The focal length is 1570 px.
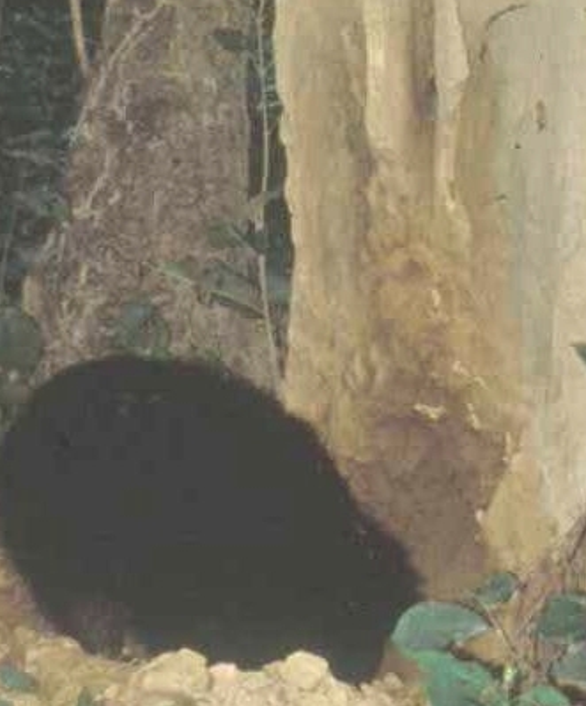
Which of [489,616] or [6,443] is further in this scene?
[6,443]

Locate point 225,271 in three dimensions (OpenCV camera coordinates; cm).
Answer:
(-14, -17, 332)

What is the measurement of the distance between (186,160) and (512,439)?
42.3 inches

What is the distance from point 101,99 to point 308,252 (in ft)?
2.46

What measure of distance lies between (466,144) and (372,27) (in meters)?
0.26

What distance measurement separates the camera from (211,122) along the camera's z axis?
3.38 metres

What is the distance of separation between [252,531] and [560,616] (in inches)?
37.5

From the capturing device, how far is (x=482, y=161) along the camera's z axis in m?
2.62

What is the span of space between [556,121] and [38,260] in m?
1.42

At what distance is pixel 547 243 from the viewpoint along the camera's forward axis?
2549 millimetres

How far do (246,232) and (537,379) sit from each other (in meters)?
0.92

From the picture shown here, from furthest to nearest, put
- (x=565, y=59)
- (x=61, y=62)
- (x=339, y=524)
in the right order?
1. (x=61, y=62)
2. (x=339, y=524)
3. (x=565, y=59)

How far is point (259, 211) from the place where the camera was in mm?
3333

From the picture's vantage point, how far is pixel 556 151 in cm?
250

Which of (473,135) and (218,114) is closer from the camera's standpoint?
(473,135)

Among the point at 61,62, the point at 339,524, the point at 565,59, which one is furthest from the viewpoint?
the point at 61,62

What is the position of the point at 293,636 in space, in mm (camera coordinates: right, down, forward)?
(0, 542, 2992)

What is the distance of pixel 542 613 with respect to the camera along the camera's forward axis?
2297 mm

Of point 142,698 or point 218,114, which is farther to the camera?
point 218,114

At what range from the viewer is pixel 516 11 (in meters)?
2.51

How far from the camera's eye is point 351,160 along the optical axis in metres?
2.81

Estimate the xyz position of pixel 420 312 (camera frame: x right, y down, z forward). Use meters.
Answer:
(0.22, -0.07, 2.77)

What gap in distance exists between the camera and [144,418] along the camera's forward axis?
329 centimetres
